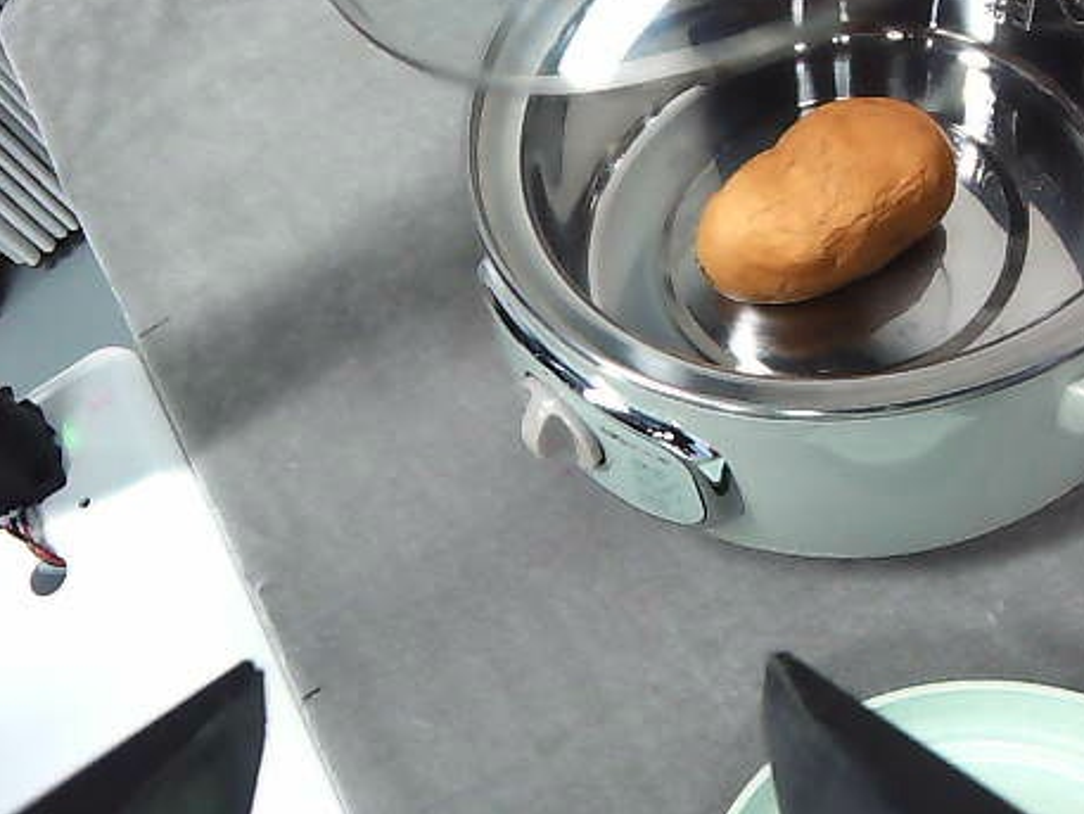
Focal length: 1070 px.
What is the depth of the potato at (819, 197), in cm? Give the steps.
Physical span ~ 5.6 cm
Opposite edges: (777, 143), (875, 269)
Apparent span = sqrt((875 - 777)**2 + (269 - 143)**2) = 160 px
Distance from the camera = focal length * physical span / apparent span = 1070 * 5.6 / 160 = 37.5 cm
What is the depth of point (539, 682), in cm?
42.0
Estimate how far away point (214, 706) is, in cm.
11.1
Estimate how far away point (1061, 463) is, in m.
0.333
